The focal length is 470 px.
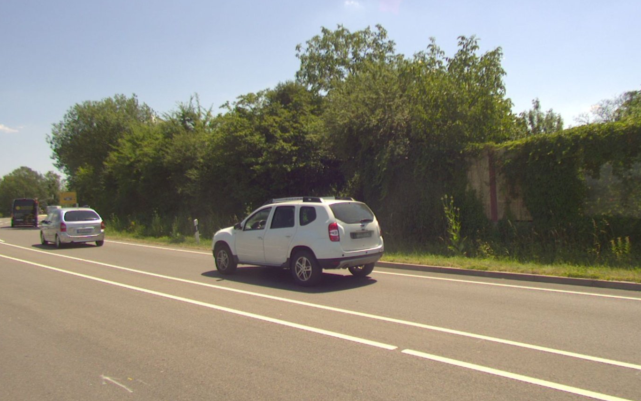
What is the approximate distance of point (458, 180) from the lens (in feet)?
44.6

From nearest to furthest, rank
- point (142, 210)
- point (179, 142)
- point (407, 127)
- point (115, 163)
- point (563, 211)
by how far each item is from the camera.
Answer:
point (563, 211)
point (407, 127)
point (179, 142)
point (142, 210)
point (115, 163)

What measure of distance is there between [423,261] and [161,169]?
27258 mm

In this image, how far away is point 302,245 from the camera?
28.7 ft

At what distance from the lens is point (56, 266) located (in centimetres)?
1252

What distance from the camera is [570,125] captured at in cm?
1150

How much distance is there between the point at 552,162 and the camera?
1155 cm

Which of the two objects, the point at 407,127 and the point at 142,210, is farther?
the point at 142,210

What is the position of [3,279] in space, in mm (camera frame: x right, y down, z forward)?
(-6970, 1678, 10478)

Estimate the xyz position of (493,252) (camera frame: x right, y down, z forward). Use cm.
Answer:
(444, 129, 1184)

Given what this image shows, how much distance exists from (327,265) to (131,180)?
3100 cm

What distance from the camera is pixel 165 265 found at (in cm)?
1228

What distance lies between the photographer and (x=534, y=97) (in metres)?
14.1

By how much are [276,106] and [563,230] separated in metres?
15.5

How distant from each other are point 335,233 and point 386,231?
1067 mm

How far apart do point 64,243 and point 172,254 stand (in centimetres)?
538

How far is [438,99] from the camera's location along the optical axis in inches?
584

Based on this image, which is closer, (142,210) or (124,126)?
(142,210)

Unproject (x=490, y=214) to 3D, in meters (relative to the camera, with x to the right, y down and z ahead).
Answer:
(4.77, 0.38, 12.98)

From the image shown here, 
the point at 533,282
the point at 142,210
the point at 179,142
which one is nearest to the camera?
the point at 533,282

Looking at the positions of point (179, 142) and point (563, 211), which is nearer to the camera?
point (563, 211)

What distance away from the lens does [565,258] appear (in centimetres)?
1035

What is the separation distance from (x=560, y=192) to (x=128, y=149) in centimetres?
3136
